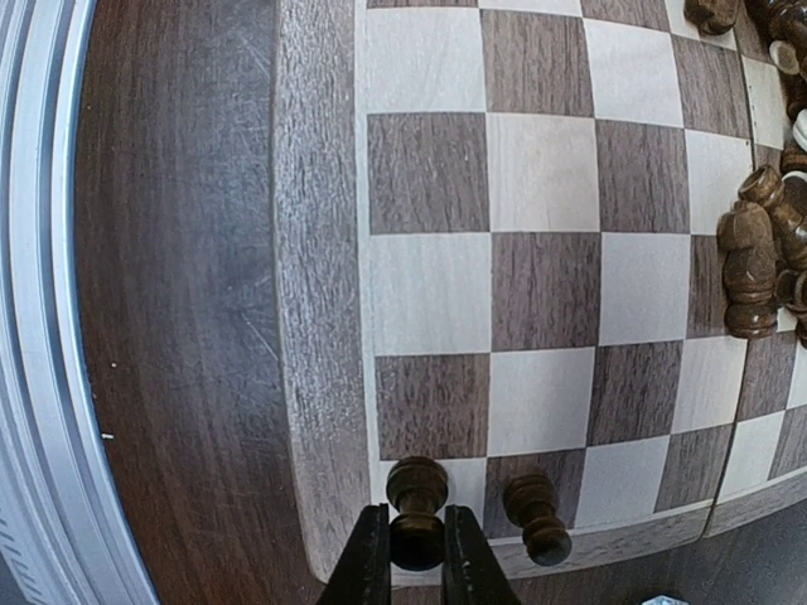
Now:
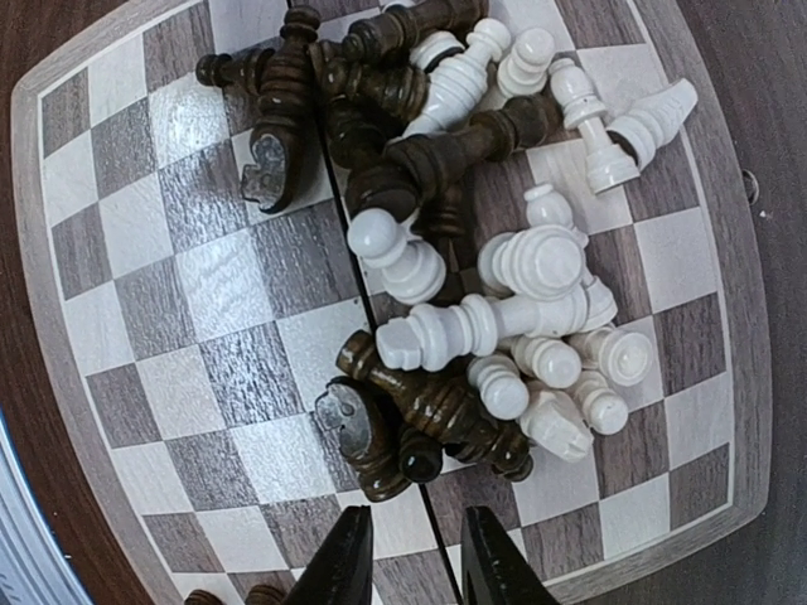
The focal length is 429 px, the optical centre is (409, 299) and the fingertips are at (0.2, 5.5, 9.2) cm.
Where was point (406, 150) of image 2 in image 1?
out of view
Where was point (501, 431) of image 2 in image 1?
out of view
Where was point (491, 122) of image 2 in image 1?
out of view
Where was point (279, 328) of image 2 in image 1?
[686, 137]
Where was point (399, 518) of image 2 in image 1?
[720, 379]
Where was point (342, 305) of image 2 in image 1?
[737, 141]
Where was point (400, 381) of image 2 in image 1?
[796, 224]
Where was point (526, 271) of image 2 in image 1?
out of view
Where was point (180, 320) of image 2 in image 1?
[576, 86]
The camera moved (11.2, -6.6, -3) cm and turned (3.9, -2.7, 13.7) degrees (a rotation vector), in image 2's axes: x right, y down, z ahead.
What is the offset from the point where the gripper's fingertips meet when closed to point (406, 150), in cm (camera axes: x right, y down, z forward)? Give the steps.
Match in image 1: out of view, so can't triangulate
Depth ≈ 9.4 cm
Right of the camera = (x − centre x) × depth ÷ focal length = (406 − 409) × 9.4 ÷ 429 = -0.1 cm
Down from the camera = (y − centre y) × depth ÷ focal length = (150 − 299) × 9.4 ÷ 429 = -3.3 cm
From the fingertips = (right, down, depth) − fingertips = (-0.1, -3.3, 9.4) − (0.2, 5.5, 9.2) = (-0.3, -8.8, 0.2) cm
Would closing now pinch that exact spot? no
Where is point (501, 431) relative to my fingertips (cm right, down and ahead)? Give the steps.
Match in image 1: out of view, so can't triangulate
Depth ≈ 10.6 cm
Right of the camera ≈ 2.4 cm
Down from the camera ≈ 3.4 cm
From the fingertips = (right, down, depth) − fingertips = (2.4, 3.4, 10.6) − (0.2, 5.5, 9.2) = (2.2, -2.1, 1.4) cm
Would closing now pinch that exact spot? no
